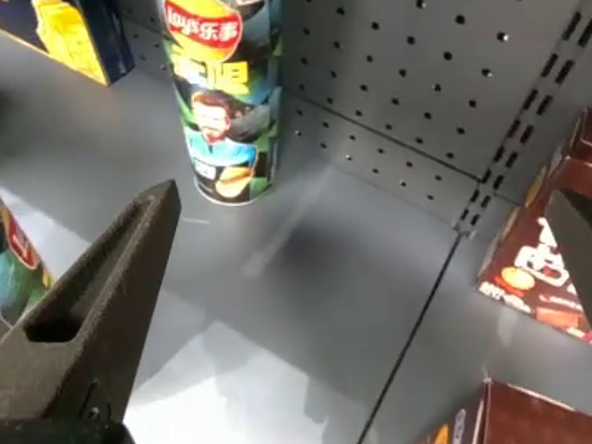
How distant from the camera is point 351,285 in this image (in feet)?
1.150

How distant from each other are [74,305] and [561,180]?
23.7cm

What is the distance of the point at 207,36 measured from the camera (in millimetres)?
260

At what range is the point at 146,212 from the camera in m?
0.108

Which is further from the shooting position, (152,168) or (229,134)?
(152,168)

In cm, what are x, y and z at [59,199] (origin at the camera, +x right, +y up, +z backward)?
(-18.5, 1.8, -39.1)

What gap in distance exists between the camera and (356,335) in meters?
0.330

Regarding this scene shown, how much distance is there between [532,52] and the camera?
0.249 m

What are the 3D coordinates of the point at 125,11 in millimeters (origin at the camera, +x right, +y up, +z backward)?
(-149, 184, -427)

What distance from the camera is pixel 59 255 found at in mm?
364

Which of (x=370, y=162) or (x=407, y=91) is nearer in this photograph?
(x=407, y=91)

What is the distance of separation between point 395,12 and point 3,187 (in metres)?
0.328

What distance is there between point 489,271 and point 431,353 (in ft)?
0.229

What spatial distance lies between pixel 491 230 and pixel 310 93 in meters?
0.174

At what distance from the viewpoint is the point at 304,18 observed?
1.041 feet

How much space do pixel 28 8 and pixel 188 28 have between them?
0.257 metres

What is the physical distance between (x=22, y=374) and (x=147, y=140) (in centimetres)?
37.7

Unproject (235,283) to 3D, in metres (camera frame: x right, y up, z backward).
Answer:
(-0.043, -0.044, -0.353)

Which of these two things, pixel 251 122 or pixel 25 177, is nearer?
pixel 251 122

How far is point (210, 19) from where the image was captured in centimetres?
25.2

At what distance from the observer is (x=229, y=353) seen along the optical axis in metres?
0.326
